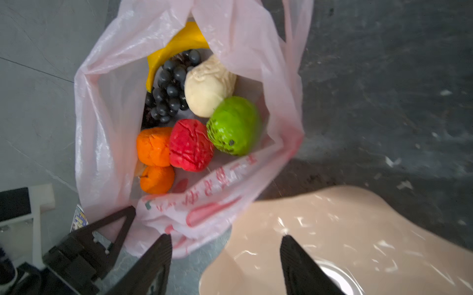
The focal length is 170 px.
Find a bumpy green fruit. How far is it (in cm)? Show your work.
Position in the image: (234, 124)
Edge pixels: (213, 112), (257, 140)
Span in pixels = sqrt((257 - 213)^2 + (140 - 112)^2) = 52 px
Real span ≈ 6.0 cm
Depth = focal length * real span / span in pixels = 170 * 6.0 / 52 = 19.6 cm
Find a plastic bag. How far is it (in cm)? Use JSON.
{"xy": [194, 213], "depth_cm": 17.8}
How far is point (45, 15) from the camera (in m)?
0.390
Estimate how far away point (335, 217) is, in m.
0.160
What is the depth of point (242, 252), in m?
0.195
